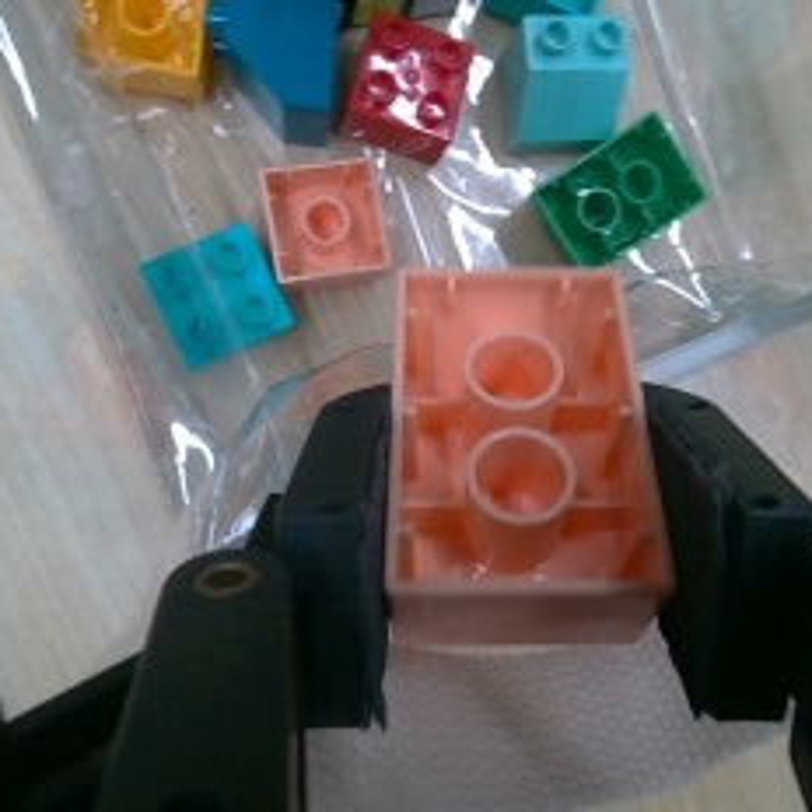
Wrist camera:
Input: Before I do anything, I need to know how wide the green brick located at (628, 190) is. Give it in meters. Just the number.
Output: 0.031
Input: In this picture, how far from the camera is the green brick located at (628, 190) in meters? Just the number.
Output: 0.232
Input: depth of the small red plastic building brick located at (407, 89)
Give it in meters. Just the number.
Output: 0.218
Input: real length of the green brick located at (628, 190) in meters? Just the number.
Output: 0.045
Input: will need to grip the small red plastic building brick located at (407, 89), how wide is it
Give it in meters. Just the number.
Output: 0.031
